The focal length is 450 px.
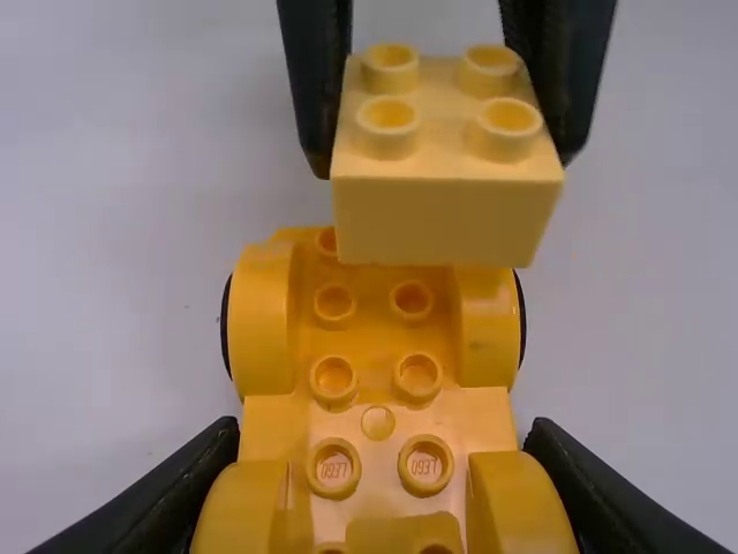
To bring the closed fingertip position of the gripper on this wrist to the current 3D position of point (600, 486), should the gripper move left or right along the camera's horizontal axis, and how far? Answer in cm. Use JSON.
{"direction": "right", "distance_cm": 3.2}

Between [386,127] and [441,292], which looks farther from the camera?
[441,292]

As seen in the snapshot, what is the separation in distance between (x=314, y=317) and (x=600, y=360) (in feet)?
0.237

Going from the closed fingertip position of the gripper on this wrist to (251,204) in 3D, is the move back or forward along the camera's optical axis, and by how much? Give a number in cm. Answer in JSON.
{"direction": "forward", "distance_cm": 4.3}

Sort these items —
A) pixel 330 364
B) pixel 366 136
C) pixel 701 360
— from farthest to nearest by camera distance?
1. pixel 701 360
2. pixel 330 364
3. pixel 366 136

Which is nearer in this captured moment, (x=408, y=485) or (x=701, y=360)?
(x=408, y=485)

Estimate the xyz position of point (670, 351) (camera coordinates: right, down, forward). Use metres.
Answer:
(0.075, 0.018, 0.114)

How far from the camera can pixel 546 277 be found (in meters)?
0.125

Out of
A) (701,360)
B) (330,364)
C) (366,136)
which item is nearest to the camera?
(366,136)

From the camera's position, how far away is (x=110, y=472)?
0.316ft

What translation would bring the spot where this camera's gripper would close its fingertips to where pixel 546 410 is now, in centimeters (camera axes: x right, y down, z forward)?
(3.9, -0.4, 1.1)

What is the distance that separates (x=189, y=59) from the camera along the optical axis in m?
0.178

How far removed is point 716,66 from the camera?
0.182 metres

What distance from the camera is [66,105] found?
16.2cm

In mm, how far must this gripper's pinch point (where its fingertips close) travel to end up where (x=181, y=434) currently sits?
45

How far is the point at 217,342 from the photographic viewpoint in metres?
0.113

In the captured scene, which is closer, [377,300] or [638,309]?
[377,300]

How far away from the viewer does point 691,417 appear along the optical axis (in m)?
0.105

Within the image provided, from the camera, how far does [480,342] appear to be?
0.086m

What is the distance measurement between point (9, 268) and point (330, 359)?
10.2cm

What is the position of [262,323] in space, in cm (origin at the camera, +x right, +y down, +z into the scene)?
(-2.2, 0.8, 8.5)

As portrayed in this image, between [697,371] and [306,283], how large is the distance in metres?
0.099

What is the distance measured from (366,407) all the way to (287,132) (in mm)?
107

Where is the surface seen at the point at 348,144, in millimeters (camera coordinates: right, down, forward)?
(-4, -20, 65)

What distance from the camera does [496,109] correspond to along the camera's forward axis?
64 millimetres

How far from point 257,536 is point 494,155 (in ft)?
0.208

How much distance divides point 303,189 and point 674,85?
15.1 centimetres
